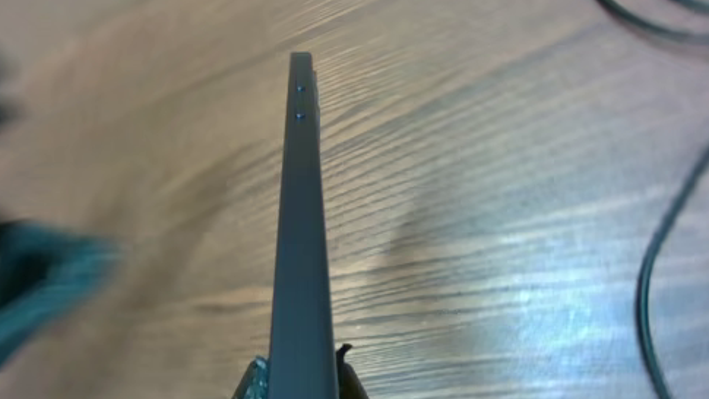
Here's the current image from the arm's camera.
- depth reading for the spot at (379,101): 36 cm
- the spot at (367,369) camera distance: 28 cm
- the spot at (182,176) camera distance: 40 cm
- nearer the camera, the spot at (598,271) or the spot at (446,129): The spot at (598,271)
- the spot at (455,247) distance from lens: 29 cm
- the spot at (201,262) depth estimate: 36 cm
- direct distance the spot at (201,262)–the spot at (455,247): 19 cm
